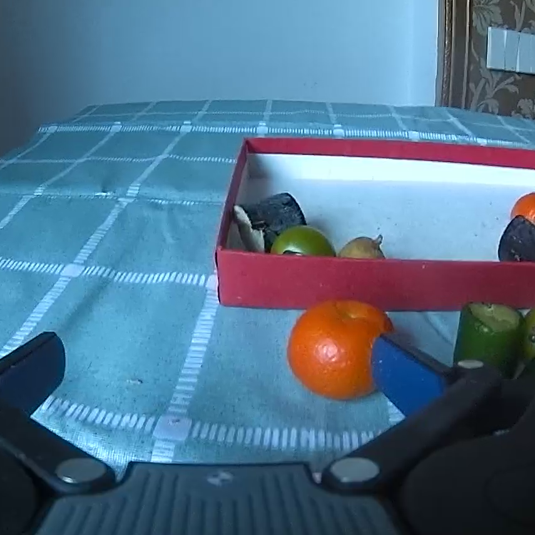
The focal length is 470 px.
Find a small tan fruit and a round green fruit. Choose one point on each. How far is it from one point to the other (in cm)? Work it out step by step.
Small tan fruit: at (362, 248), depth ≈ 23.1 cm
Round green fruit: at (303, 241), depth ≈ 23.7 cm
Offset in the image plane ≈ 3.0 cm
Depth offset = 23.7 − 23.1 = 0.6 cm
Total distance = √(offset in the image plane² + depth offset²) = √(3.0² + 0.6²) = 3.1 cm
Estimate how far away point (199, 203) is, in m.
0.359
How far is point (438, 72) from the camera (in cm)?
82.3
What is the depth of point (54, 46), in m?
0.807
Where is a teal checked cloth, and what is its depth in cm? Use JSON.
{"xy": [32, 265], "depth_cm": 28.4}
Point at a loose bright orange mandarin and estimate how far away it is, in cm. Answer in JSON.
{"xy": [336, 350], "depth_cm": 16.8}
